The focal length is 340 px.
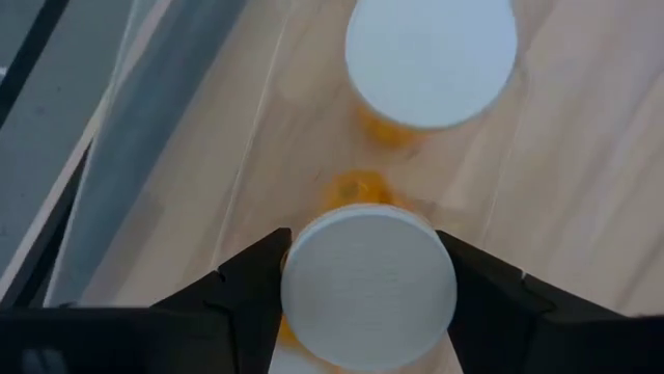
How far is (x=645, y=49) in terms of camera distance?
0.14m

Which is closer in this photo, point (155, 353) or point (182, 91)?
point (155, 353)

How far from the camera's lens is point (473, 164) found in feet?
0.48

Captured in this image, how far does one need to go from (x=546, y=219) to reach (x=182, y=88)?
0.17m

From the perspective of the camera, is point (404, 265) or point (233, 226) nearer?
point (404, 265)

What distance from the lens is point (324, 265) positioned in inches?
3.01

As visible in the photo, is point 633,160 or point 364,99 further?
point 633,160

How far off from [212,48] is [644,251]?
0.21m

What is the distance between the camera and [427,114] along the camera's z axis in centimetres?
8.4

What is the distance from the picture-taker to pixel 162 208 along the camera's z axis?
0.508ft

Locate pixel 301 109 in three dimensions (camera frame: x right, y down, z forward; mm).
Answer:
(-15, -36, 152)

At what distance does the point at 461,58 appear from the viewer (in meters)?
0.08

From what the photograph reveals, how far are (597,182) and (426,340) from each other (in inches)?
4.77

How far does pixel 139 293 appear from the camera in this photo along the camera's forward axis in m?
0.15

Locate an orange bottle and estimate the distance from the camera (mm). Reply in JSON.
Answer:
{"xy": [368, 289], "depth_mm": 77}

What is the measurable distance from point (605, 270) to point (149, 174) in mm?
209

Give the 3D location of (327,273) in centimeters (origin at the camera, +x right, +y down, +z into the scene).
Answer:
(-0.2, 1.9, 7.7)

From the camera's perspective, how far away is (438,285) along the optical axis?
0.08 meters
